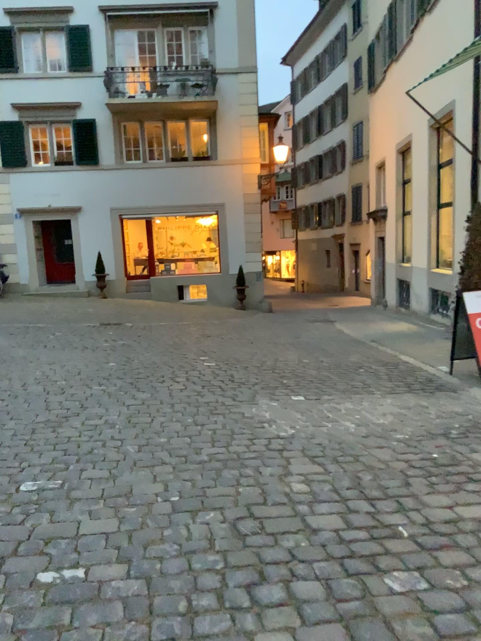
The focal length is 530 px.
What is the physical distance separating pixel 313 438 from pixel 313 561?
1.62 metres

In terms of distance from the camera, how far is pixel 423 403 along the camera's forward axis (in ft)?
15.9

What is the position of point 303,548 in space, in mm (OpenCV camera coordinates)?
(282, 1041, 2346)

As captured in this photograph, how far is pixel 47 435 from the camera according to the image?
381 cm

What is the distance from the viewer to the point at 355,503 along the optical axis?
9.22 feet

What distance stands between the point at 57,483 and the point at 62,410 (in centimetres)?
144

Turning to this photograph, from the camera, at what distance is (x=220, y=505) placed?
275 centimetres

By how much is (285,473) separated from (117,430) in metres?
1.41

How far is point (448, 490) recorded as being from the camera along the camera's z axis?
2.99m

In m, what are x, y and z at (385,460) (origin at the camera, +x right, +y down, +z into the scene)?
(0.95, 0.95, 3.43)

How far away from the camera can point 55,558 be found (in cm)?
227

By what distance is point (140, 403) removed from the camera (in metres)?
4.68

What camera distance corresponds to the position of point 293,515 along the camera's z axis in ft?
8.68

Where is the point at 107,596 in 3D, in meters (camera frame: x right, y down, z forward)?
(-0.50, 1.07, 2.01)

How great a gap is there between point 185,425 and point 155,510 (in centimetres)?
140

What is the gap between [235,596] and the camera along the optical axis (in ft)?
6.58

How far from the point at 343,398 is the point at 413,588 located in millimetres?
2931
